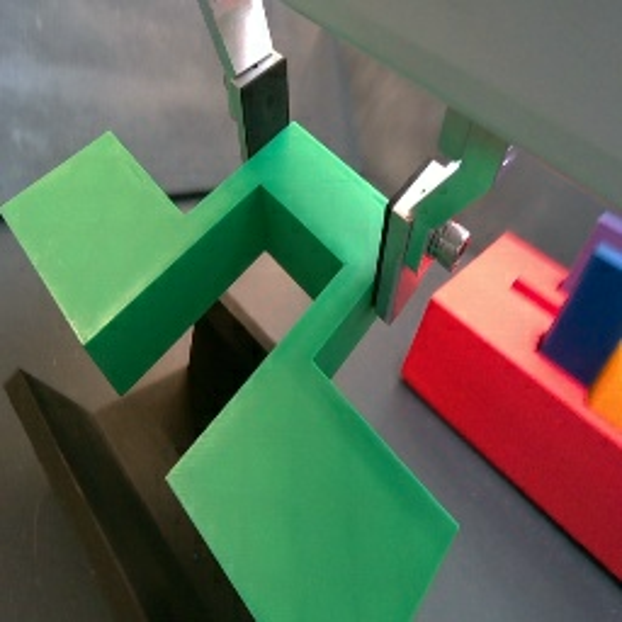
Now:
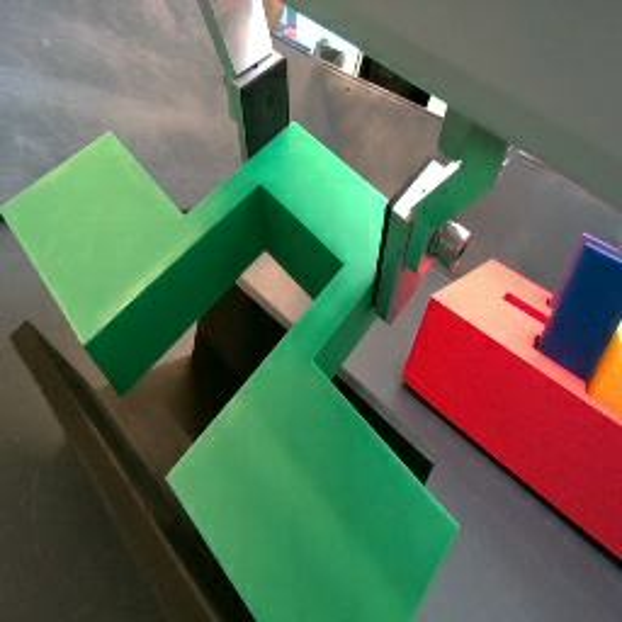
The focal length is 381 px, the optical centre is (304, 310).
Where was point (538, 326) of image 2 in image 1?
[544, 322]
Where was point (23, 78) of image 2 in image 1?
[16, 67]
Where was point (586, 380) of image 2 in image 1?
[589, 387]
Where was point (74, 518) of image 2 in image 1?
[71, 550]
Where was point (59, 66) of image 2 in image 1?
[53, 49]
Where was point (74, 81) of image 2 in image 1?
[69, 64]
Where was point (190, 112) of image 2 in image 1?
[192, 85]
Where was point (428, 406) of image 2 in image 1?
[428, 404]
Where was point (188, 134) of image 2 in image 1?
[190, 110]
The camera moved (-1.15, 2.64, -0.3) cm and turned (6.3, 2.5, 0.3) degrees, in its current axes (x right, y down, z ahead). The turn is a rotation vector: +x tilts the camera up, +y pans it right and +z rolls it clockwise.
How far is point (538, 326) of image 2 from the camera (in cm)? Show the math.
Same point in image 1: (544, 322)
Lens distortion: small
Corrected for the turn = (544, 322) rotated by (-6.3, -2.5, -0.3) degrees = (524, 362)
Parallax in y = 362 − 326 = 36 px
Pixels from centre = 362 − 310 = 52 px
Depth = (focal length × move down − pixels from centre × move ahead) / parallax = (381 × 2.64 − 52 × (-0.3)) / 36 = (1005.84 − (-15.6)) / 36 = 1021.44 / 36 = 28.4 cm
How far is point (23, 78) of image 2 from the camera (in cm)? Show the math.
Same point in image 1: (16, 67)
Lens distortion: small, but non-square pixels can throw off triangulation
Estimated depth ≈ 26.4 cm
